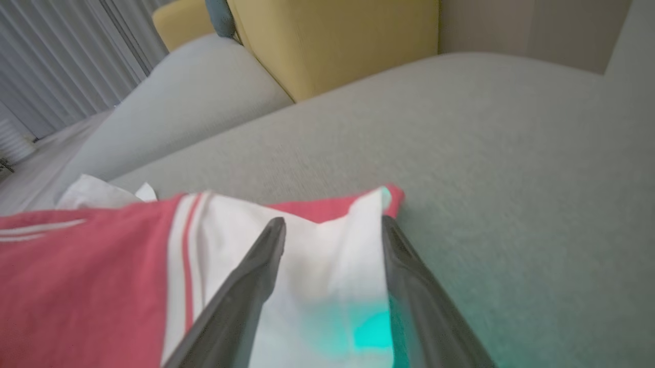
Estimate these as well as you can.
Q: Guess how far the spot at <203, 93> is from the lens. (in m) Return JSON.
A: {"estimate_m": 0.603}
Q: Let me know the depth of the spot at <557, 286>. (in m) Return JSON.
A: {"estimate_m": 0.112}
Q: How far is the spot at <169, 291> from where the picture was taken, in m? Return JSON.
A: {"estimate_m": 0.126}
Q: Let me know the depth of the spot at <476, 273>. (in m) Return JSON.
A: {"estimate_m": 0.124}
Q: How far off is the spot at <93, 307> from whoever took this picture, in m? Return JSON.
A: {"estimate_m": 0.124}
